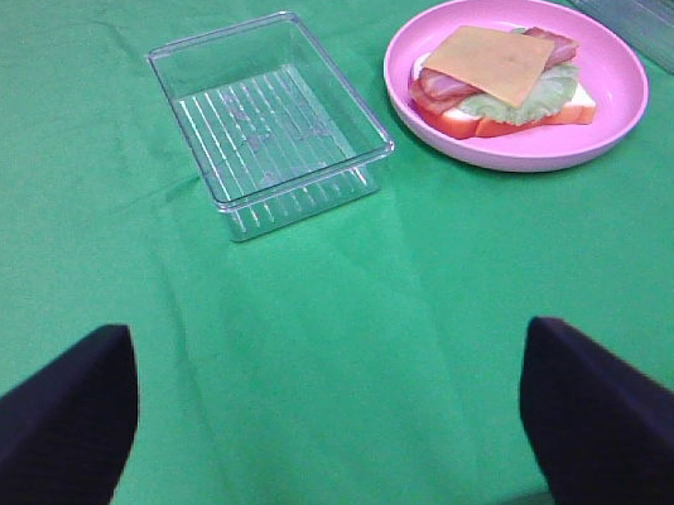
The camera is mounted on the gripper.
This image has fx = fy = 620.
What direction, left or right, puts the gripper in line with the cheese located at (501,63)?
Right

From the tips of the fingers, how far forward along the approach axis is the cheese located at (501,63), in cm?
40.7 cm

